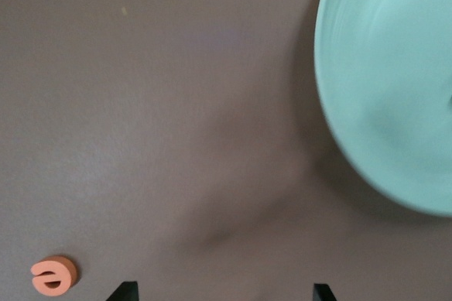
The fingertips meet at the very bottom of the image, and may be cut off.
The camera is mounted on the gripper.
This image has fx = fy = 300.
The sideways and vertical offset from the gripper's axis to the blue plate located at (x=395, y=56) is 104 mm to the right and 135 mm up.
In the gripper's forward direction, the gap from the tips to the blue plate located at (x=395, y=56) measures 38 mm.
